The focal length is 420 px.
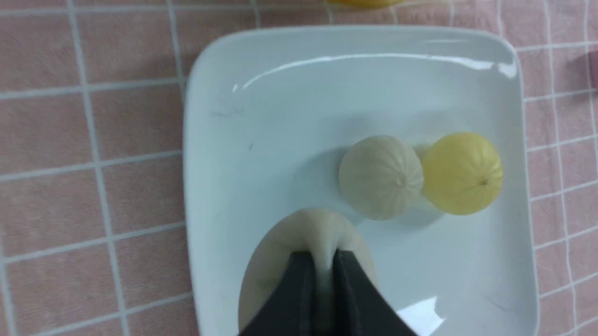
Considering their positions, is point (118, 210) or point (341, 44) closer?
point (118, 210)

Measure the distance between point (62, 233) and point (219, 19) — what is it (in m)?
0.143

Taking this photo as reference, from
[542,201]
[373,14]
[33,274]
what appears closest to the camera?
[33,274]

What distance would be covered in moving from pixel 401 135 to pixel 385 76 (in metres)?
0.041

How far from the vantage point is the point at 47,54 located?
21.0 cm

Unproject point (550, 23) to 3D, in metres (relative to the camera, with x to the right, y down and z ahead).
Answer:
(0.211, -0.127, 0.359)

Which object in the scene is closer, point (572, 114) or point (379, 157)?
point (379, 157)

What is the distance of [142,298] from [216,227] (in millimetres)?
53

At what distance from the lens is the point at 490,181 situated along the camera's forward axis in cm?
26.4

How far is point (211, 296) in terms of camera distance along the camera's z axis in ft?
0.770

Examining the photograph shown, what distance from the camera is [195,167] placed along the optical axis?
0.233 metres

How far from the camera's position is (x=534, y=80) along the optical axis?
1.152ft

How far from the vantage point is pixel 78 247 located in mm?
213

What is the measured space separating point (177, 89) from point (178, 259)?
94 mm

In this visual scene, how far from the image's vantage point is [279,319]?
0.081 meters

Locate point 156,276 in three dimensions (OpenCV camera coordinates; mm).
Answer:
(-78, 55, 227)

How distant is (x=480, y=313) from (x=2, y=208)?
0.313 m

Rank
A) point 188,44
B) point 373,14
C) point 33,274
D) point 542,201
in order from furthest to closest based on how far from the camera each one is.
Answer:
point 542,201 → point 373,14 → point 188,44 → point 33,274

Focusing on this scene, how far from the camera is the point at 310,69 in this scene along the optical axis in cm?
26.1

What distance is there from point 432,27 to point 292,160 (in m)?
0.136

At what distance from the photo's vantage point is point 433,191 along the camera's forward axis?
0.859 feet

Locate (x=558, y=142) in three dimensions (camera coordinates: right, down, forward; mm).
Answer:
(220, -27, 364)

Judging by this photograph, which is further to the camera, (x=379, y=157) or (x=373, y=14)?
(x=373, y=14)
